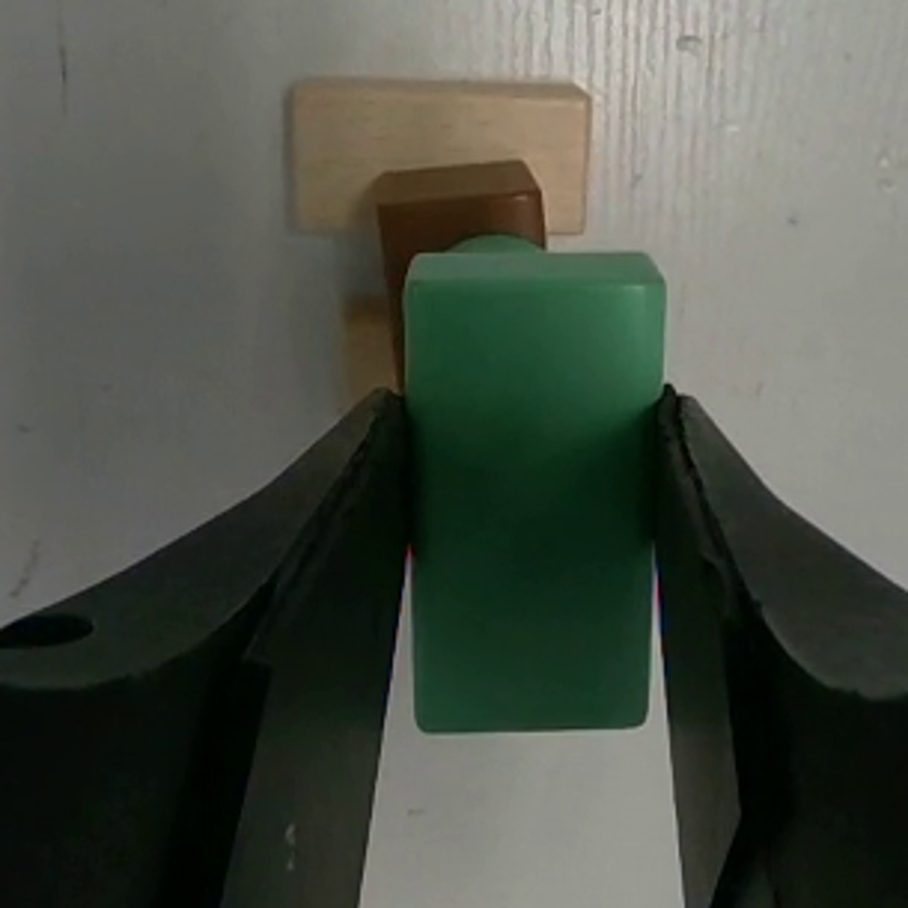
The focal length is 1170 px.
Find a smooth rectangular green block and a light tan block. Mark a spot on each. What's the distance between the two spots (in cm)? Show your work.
Smooth rectangular green block: at (531, 483), depth ≈ 13.8 cm
Light tan block: at (439, 144), depth ≈ 23.5 cm
Offset across the image ≈ 5.7 cm
Depth offset = 23.5 − 13.8 = 9.7 cm
Distance = √(offset across the image² + depth offset²) = √(5.7² + 9.7²) = 11.3 cm
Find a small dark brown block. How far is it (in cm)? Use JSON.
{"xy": [459, 203], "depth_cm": 20.8}
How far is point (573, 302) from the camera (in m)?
0.134
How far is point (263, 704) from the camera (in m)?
0.078
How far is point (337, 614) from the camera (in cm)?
10.1
